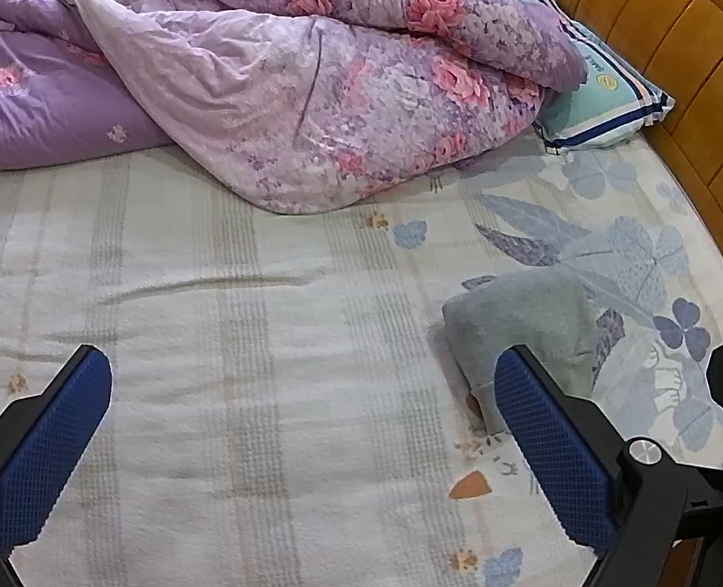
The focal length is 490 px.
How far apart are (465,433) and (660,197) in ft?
2.66

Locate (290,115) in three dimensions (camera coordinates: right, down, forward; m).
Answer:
(-0.123, -0.313, 0.802)

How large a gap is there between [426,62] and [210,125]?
42.6cm

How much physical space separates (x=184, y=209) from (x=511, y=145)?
0.72 meters

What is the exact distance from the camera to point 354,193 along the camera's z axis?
811 mm

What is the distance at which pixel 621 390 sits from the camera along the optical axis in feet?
2.40

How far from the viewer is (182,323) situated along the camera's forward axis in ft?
2.16

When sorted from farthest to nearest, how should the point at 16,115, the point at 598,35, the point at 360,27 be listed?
the point at 598,35 > the point at 360,27 > the point at 16,115

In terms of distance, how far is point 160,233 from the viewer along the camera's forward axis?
28.53 inches

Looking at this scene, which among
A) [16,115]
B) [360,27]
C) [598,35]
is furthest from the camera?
[598,35]

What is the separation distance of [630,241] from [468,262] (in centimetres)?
41.5

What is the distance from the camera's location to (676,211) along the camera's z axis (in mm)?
1003

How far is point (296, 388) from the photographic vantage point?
2.146 ft

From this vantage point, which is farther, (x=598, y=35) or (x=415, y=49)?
(x=598, y=35)

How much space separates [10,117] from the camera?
2.263ft

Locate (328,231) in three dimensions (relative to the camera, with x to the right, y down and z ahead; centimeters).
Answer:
(-5.5, -10.2, 79.5)

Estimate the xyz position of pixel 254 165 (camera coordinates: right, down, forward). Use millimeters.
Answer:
(-183, -218, 791)

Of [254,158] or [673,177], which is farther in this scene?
[673,177]

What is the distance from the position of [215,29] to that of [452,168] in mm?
551

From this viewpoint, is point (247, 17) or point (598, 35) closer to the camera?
point (247, 17)

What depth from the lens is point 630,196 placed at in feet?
3.30

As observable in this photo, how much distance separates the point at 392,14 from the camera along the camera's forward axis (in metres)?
0.85

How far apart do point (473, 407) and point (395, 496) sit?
0.17m
